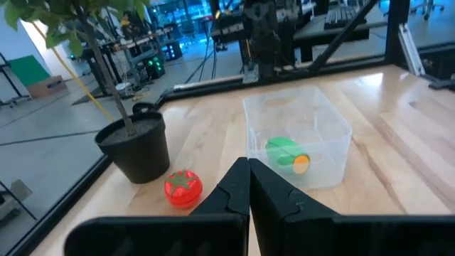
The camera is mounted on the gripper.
**If you scatter-plot the objects' pixel coordinates on matplotlib's default y-up axes without inverting them, which of the potted plant seen at (130,139) or the red tomato seen at (183,183) is plotted higher? Return JSON.**
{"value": "the red tomato"}

**If you crop this photo from the top edge downward, is the red tomato seen at (183,183) the last of the two to be cut away, compared with the potted plant seen at (130,139)? Return JSON.**
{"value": "yes"}

**If the potted plant seen at (130,139) slid sideways at a constant speed, which way, right or left, would get it out of the photo later? Return JSON.**
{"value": "right"}

**From the camera's view, which side of the gripper, right or left, is opposite the side the potted plant seen at (130,139) is on? Return JSON.**
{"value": "right"}

